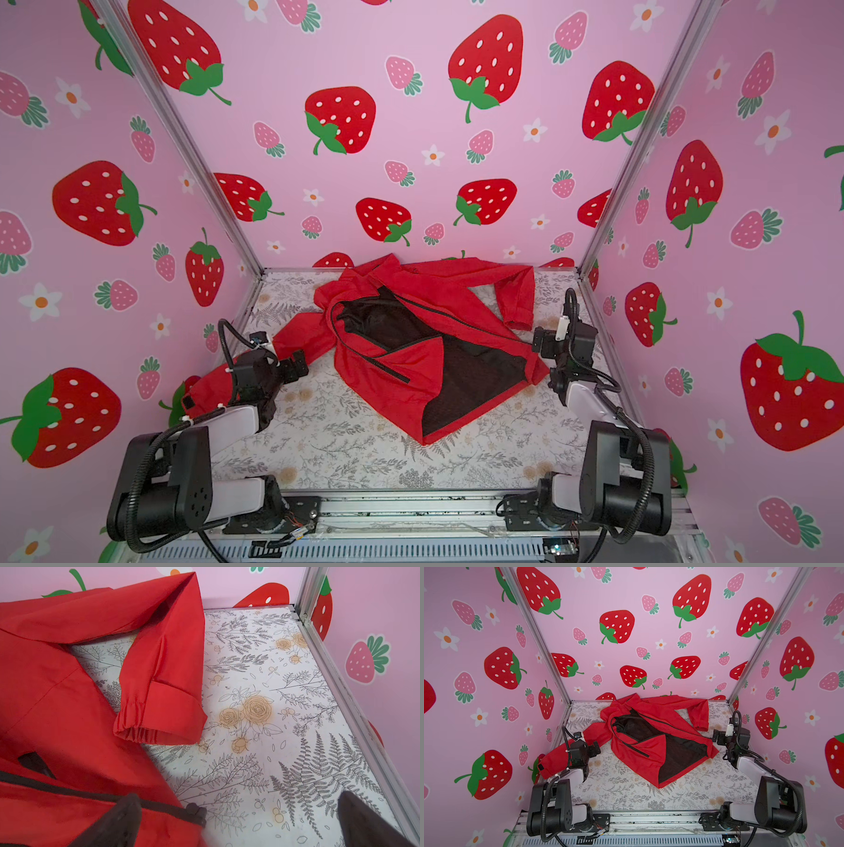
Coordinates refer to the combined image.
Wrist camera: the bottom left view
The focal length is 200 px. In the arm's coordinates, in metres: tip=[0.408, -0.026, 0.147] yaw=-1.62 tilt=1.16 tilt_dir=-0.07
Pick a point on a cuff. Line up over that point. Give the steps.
Cuff: pixel (166, 708)
Spot straight below the gripper: (231, 840)
Gap right in the picture ≈ -0.075 m
Gap up in the picture ≈ 0.100 m
Picture right, in the arm's axes = (cos(yaw), sin(yaw)) = (cos(-1.62), sin(-1.62)) = (-0.049, -0.999)
Picture up, in the arm's axes = (-sin(yaw), cos(yaw)) = (0.999, -0.049)
Move = gap right * picture right + gap up * picture up = -0.075 * (-0.049, -0.999) + 0.100 * (0.999, -0.049) = (0.104, 0.070) m
Goal = tip + move = (0.408, -0.026) + (0.104, 0.070) = (0.512, 0.044) m
Length of the move = sqrt(0.104^2 + 0.070^2) = 0.125 m
Already lined up (within 0.02 m)? 0.125 >= 0.02, so no
